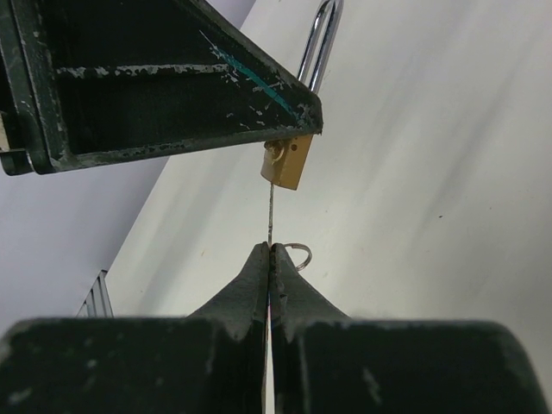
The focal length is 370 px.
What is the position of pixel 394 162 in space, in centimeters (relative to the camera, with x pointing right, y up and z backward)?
(9.6, 3.6, -30.3)

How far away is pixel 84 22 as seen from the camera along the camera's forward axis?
0.316 feet

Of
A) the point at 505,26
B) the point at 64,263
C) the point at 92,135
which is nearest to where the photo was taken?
the point at 92,135

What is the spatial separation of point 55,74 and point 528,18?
0.309 meters

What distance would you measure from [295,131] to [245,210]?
1.044 feet

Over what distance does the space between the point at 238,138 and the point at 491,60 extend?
9.63 inches

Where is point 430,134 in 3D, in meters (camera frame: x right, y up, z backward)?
(0.119, 0.056, -0.287)

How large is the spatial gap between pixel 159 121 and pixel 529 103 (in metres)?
0.241

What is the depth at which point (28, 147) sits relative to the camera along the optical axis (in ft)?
0.292

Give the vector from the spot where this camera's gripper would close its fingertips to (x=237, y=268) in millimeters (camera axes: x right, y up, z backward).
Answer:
(-39, -49, -255)

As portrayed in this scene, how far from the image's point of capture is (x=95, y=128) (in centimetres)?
9.9

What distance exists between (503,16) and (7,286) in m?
0.817

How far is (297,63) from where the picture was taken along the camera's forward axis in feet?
1.577

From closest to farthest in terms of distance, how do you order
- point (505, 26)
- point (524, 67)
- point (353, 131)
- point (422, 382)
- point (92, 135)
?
point (422, 382)
point (92, 135)
point (524, 67)
point (505, 26)
point (353, 131)

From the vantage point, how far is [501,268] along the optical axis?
0.215 m

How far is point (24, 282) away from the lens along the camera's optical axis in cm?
68.1

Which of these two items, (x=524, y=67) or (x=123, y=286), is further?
(x=123, y=286)

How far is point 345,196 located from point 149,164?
0.491 m

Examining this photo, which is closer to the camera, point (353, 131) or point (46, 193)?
point (353, 131)

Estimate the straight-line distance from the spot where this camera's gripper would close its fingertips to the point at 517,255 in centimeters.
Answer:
15.3

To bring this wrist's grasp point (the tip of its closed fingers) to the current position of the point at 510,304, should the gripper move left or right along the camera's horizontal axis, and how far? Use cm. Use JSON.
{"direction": "right", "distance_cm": 13.2}

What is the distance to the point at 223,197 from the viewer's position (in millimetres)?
486

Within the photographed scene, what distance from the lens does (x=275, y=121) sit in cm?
12.1

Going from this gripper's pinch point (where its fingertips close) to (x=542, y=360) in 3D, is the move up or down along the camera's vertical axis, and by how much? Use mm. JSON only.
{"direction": "down", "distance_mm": 60}

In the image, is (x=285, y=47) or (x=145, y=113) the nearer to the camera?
(x=145, y=113)

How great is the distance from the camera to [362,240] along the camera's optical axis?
11.66 inches

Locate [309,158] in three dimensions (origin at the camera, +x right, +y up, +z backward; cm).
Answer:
(3.4, 5.0, -38.6)
